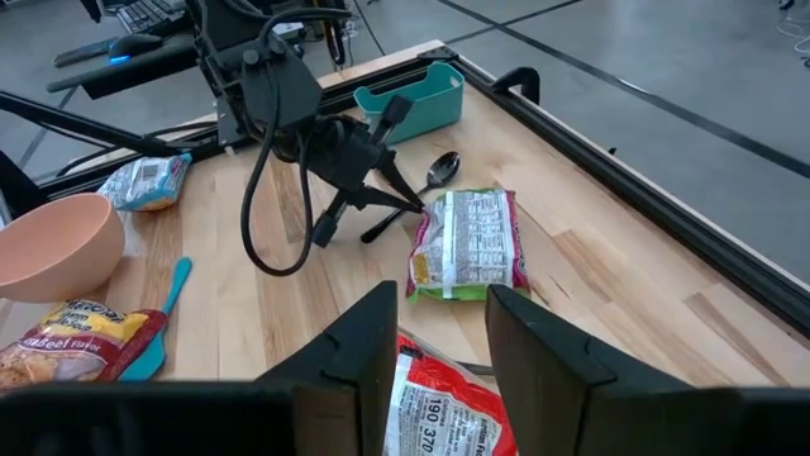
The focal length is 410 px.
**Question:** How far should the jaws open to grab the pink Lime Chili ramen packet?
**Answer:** Approximately 10.1 centimeters.

